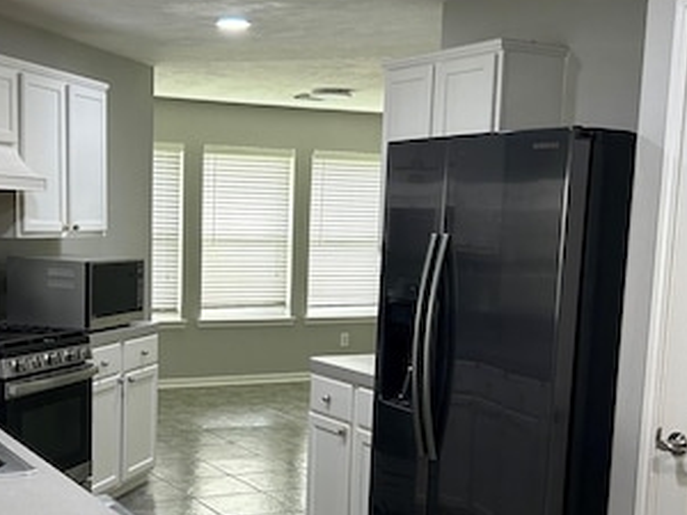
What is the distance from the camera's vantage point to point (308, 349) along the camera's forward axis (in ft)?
31.3

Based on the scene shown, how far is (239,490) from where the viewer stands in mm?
5684

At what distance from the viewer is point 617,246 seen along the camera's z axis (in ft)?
10.0

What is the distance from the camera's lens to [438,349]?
131 inches

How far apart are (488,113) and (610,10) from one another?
548mm

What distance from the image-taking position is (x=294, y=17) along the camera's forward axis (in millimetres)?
5062

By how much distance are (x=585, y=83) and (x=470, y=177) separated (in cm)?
104

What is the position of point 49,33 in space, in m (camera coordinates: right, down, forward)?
(-1.54, -1.17, 5.53)

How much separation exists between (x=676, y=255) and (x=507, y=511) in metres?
0.87

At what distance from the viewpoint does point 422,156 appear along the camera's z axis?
3.49m

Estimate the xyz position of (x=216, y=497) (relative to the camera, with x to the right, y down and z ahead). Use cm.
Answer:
(-68, 129, 551)

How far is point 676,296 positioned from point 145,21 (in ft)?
10.6

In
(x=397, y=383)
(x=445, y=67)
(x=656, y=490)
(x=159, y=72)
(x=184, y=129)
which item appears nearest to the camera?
(x=656, y=490)

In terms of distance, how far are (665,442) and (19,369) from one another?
2544mm

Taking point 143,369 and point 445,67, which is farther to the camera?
point 143,369

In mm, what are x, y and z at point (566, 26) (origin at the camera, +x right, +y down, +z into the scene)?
(835, -862, 4154)

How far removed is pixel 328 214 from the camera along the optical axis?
377 inches

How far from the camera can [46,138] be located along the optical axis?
5041 mm

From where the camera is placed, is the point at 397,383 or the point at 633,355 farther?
the point at 397,383

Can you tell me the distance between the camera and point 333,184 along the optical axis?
958cm

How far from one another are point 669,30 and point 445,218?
83cm

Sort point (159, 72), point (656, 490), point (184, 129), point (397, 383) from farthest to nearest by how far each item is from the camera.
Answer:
point (184, 129) → point (159, 72) → point (397, 383) → point (656, 490)
